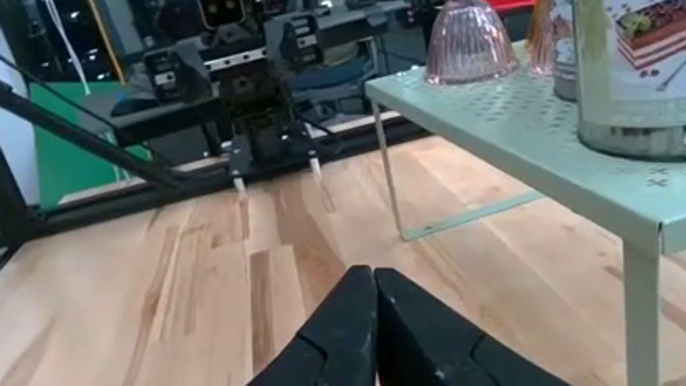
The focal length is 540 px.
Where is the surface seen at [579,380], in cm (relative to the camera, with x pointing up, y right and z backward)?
(-10.7, 13.5, -30.8)

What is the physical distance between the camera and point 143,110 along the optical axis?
1106 mm

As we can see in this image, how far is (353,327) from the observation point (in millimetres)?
77

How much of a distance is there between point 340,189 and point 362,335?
1.921 ft

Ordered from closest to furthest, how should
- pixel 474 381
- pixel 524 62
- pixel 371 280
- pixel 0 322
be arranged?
pixel 474 381, pixel 371 280, pixel 524 62, pixel 0 322

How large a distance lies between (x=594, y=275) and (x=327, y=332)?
372mm

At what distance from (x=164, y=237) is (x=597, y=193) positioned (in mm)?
545

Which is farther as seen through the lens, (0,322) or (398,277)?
(0,322)

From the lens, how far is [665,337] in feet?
1.068

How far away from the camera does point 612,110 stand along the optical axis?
8.01 inches

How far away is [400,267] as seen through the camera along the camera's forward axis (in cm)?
46.3

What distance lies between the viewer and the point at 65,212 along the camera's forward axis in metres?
0.760

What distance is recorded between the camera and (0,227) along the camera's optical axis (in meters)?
0.702

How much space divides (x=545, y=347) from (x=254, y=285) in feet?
0.843

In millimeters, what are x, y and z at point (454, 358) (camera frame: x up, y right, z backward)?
(-21, 14, -67)

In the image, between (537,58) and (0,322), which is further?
(0,322)

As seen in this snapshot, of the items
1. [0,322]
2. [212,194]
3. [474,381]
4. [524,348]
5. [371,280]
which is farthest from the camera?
[212,194]

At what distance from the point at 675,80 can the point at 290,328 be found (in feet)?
1.023

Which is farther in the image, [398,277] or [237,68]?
[237,68]

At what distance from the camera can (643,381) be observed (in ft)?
0.633

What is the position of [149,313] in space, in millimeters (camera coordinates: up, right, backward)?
(-110, -175, -481)

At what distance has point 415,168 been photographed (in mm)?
671

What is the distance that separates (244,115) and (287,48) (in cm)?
20.4
